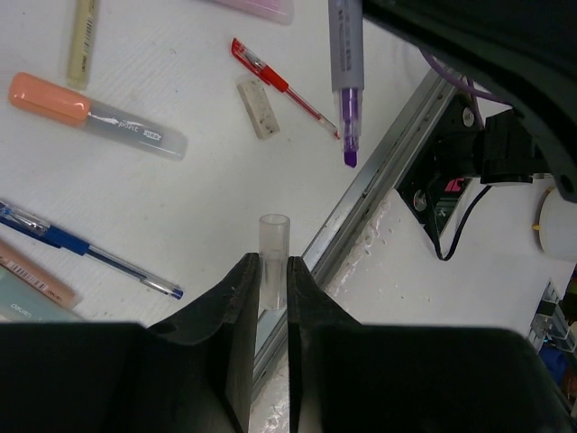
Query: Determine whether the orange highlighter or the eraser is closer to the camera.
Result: the orange highlighter
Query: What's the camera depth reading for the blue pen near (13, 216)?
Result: 23.3 cm
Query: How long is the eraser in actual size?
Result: 5.4 cm
